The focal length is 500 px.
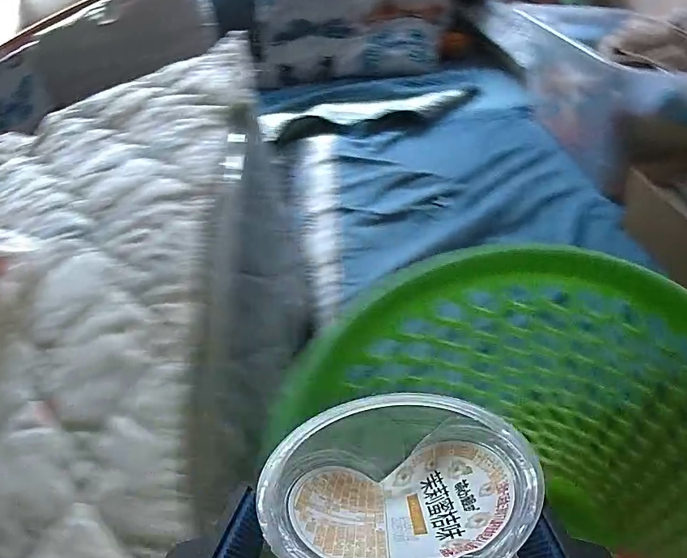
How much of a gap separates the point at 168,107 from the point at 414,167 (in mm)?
515

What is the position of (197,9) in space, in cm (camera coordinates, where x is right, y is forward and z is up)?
(-46.1, 134.7, 85.4)

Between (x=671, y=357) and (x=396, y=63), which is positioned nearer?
(x=671, y=357)

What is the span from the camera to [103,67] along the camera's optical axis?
4.548 ft

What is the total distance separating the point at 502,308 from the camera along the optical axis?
300 mm

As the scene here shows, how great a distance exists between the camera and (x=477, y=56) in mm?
1339

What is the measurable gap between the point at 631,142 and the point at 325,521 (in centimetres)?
76.7

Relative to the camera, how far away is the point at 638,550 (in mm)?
289

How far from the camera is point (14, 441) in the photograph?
205 millimetres

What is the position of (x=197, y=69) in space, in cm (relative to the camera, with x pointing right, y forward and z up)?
(-17.2, 53.6, 25.0)

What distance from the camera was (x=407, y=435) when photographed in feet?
0.400

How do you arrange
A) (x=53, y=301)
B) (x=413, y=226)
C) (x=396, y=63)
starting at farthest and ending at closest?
(x=396, y=63)
(x=413, y=226)
(x=53, y=301)

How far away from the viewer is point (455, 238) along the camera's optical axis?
0.728m

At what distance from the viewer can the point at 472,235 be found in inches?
28.60

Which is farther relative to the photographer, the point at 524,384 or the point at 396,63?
the point at 396,63

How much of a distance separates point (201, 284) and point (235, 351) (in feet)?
0.137

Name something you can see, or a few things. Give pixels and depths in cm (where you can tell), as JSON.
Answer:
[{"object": "green mesh basket", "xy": [667, 374]}, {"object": "printed lid", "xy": [400, 495], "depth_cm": 11.0}]

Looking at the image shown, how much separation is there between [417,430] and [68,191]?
0.406 metres
